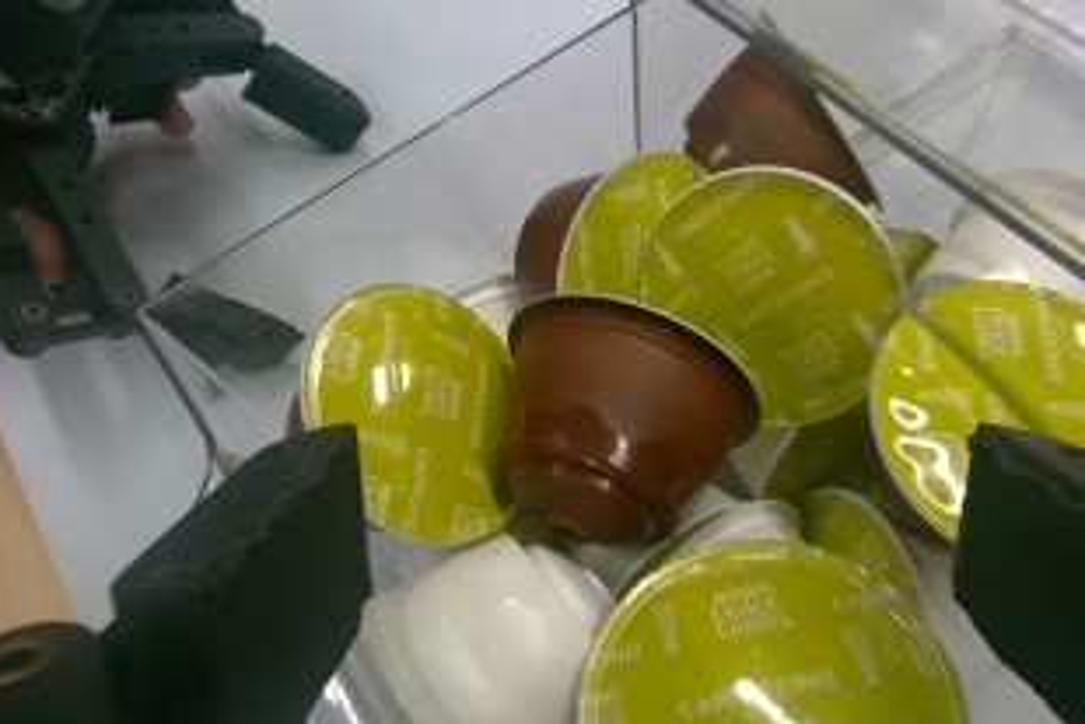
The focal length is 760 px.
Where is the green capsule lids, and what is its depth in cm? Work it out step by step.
Pixel: (771, 711)
Endpoints: (582, 689), (957, 689)
Size in the image = 957 - 582 = 375 px
Actual size ≈ 5.2 cm
Depth = focal length · actual size / size in the image = 760 · 5.2 / 375 = 10.5 cm
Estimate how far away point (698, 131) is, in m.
0.176
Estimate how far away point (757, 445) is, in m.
0.164
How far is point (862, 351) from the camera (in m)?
0.144
